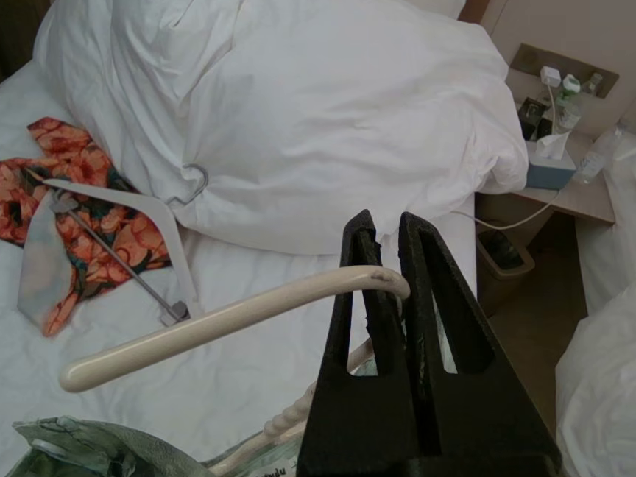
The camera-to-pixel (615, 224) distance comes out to 134.6 centimeters.
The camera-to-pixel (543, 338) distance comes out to 163.7 centimeters.
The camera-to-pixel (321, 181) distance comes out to 88.0 centimeters.
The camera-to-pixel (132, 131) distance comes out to 96.2 centimeters.
